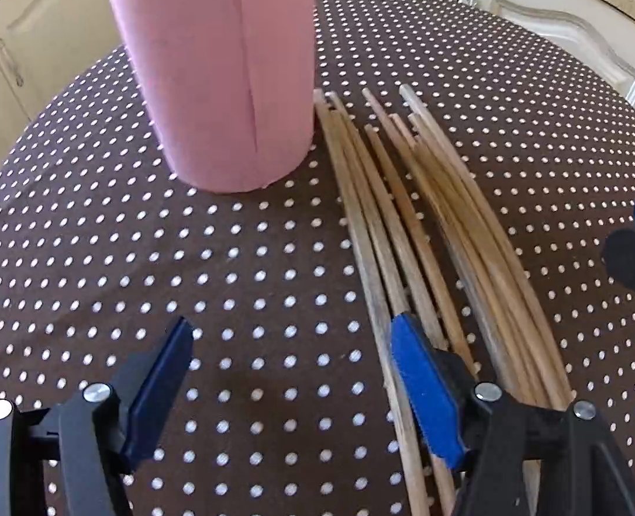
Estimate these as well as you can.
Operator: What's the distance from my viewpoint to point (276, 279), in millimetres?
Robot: 144
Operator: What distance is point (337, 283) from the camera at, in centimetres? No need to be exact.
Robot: 14
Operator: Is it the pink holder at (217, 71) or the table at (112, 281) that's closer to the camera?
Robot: pink holder
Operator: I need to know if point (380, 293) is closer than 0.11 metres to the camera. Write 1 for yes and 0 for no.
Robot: 0
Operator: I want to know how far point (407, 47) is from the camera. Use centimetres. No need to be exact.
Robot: 24
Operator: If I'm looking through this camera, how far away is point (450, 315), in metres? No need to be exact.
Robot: 0.13
